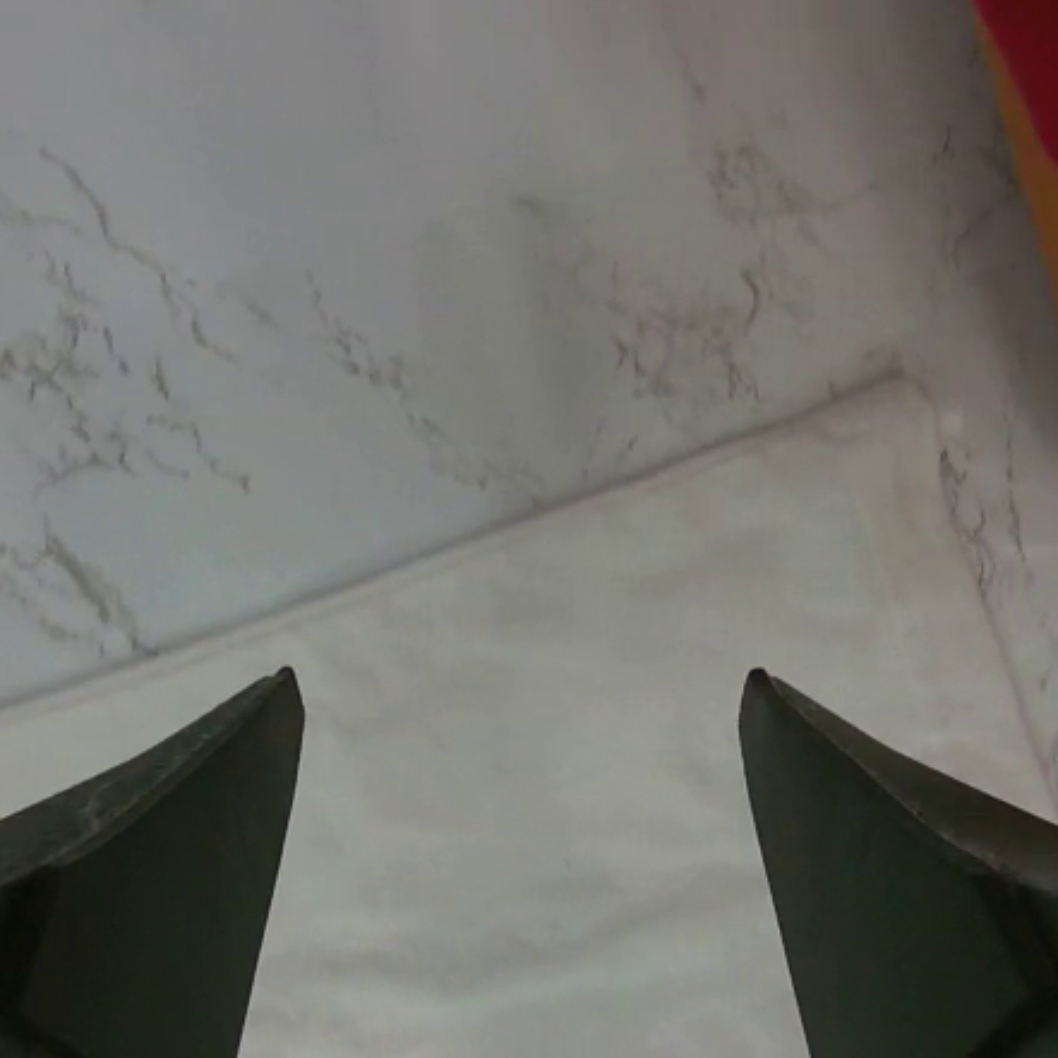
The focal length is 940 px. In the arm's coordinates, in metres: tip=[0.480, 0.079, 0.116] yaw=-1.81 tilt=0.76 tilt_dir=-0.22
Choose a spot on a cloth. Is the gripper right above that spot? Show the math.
Cloth: pixel (524, 946)
Where the gripper would land: (528, 609)
Error right in the picture ≈ -0.001 m
Error up in the picture ≈ -0.096 m
Picture right, in the arm's axes = (cos(yaw), sin(yaw)) = (cos(-1.81), sin(-1.81)) = (-0.237, -0.972)
Picture up, in the arm's axes = (-sin(yaw), cos(yaw)) = (0.972, -0.237)
Move = error right × picture right + error up × picture up = -0.001 × (-0.237, -0.972) + (-0.096) × (0.972, -0.237) = (-0.093, 0.024) m
New position = tip + move = (0.480, 0.079) + (-0.093, 0.024) = (0.387, 0.103) m
Length of the move = √((-0.093)² + 0.024²) = 0.096 m
Lined up (within 0.02 m)? 0.096 ≥ 0.02, so no
